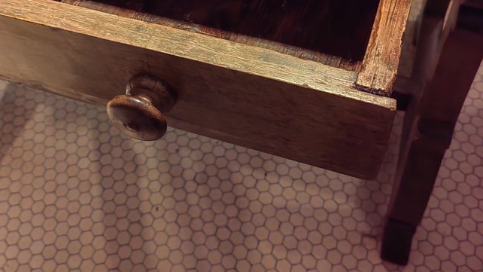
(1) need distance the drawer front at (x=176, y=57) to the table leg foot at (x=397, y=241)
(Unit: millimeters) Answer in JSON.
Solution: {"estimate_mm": 535}
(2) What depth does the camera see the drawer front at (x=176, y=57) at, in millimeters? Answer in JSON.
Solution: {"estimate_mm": 693}
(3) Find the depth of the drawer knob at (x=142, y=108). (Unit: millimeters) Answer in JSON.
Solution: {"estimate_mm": 696}
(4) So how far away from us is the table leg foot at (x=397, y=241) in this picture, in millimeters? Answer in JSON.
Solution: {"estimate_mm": 1062}
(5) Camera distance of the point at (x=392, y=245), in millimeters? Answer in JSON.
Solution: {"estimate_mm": 1068}
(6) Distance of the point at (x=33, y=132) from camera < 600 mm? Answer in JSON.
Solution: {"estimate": false}
